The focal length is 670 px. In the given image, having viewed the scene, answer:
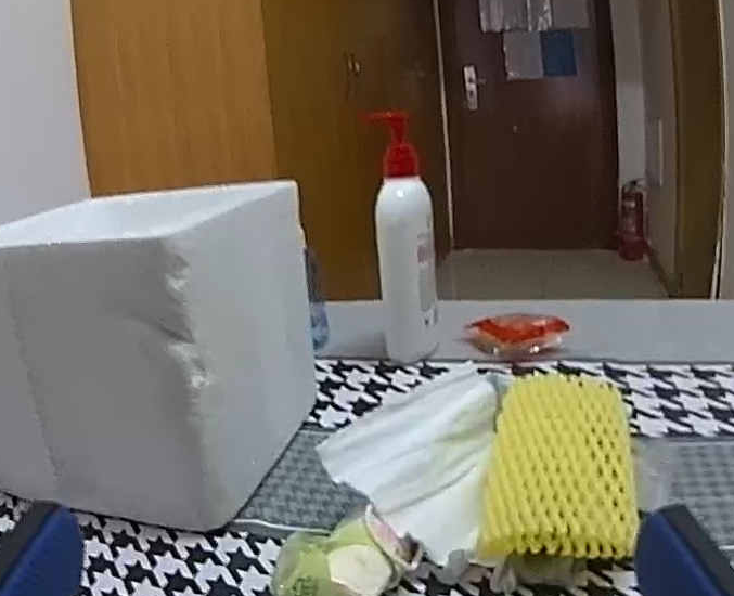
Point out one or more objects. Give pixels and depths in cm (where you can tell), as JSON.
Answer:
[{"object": "yellow foam net sleeve", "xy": [561, 469]}, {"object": "green-and-white plastic wad", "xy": [331, 572], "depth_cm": 24.1}, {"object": "small red packet", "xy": [517, 334], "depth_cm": 51.9}]

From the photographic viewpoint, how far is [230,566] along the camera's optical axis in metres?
0.304

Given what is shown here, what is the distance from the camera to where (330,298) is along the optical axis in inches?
79.11

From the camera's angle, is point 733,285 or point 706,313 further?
point 733,285

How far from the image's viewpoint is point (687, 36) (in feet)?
7.934

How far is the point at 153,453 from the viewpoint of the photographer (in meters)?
0.320

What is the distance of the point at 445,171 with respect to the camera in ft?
12.909

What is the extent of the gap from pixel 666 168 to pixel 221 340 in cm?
312.3

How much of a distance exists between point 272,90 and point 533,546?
1.485 meters

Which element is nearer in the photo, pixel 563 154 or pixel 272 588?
pixel 272 588

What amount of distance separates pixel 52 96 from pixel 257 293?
153.8cm

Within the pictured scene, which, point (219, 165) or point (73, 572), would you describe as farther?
point (219, 165)

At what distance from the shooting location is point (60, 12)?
1571 mm

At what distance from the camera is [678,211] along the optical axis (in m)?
2.700

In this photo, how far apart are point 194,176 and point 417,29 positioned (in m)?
2.050

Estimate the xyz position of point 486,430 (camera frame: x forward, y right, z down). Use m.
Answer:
(0.358, 0.066, 0.073)

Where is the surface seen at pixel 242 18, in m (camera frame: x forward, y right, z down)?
(1.513, -0.303, -0.687)

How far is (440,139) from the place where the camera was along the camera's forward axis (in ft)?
12.737
